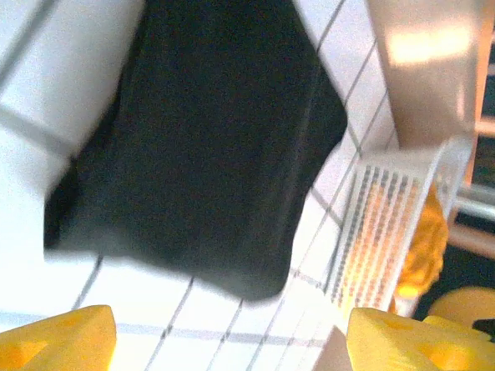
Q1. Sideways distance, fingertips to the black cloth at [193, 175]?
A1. Left: 2.3 cm

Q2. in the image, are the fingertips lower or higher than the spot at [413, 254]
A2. Lower

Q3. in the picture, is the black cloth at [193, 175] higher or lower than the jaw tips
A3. Higher

